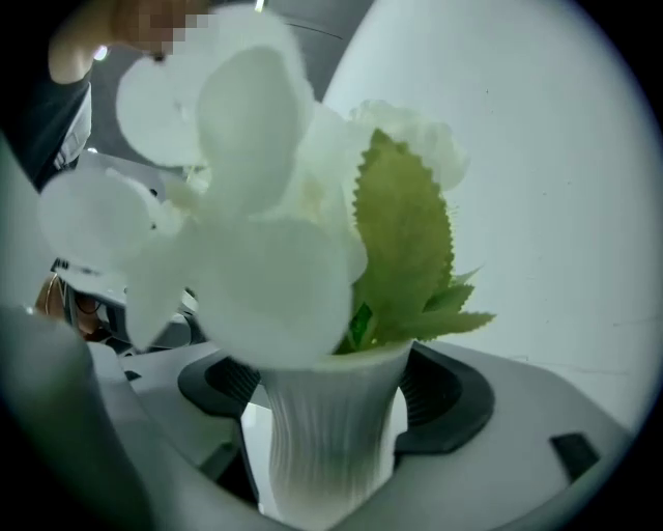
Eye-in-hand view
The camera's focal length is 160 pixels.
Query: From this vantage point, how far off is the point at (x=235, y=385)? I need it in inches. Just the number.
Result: 2.1
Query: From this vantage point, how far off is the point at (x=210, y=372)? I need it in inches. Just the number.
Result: 1.6
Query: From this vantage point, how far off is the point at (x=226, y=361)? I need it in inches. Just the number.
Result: 2.0
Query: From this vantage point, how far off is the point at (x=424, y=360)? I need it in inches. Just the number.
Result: 2.1
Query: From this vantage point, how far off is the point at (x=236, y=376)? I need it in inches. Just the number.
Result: 2.2
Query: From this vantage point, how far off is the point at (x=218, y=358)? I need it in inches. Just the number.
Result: 1.9
